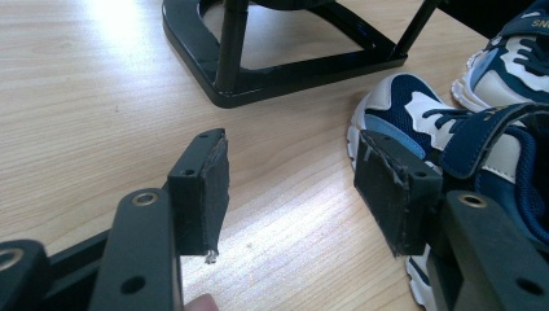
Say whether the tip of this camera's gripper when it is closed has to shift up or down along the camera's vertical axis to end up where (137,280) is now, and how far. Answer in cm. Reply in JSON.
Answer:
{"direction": "down", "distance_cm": 2.1}

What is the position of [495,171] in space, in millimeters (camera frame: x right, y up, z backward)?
(104, -8, -131)

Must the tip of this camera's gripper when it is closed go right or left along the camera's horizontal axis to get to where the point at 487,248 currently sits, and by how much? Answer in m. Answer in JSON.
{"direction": "right", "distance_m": 0.032}

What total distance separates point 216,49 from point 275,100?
7.3cm

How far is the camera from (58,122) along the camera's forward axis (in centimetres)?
18.5

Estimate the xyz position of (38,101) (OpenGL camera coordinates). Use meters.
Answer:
(-0.163, 0.037, -0.192)

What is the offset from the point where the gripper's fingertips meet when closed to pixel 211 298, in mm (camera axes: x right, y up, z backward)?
(-41, -70, -29)

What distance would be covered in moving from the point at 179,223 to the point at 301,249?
0.351ft

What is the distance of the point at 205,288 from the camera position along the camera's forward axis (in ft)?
0.471

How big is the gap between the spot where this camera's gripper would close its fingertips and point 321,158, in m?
0.112

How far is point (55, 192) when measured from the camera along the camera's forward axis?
15.6cm

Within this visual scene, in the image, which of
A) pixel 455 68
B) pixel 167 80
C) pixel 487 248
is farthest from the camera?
pixel 455 68

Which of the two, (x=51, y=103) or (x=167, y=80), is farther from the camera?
(x=167, y=80)

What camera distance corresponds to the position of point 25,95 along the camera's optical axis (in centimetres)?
19.2

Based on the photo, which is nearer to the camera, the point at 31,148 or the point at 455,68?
the point at 31,148

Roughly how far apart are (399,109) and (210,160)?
16.7cm

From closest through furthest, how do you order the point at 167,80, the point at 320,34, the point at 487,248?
1. the point at 487,248
2. the point at 167,80
3. the point at 320,34

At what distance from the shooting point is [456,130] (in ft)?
0.513

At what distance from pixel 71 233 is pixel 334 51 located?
312mm

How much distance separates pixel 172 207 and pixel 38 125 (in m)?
0.166

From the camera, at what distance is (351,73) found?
302 millimetres

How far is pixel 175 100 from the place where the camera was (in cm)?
22.3

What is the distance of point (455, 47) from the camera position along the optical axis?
443mm

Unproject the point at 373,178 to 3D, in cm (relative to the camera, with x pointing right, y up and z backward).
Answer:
(3.5, -0.8, -9.9)

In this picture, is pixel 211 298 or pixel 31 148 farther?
pixel 31 148

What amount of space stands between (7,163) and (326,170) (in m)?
0.201

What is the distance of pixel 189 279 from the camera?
0.473ft
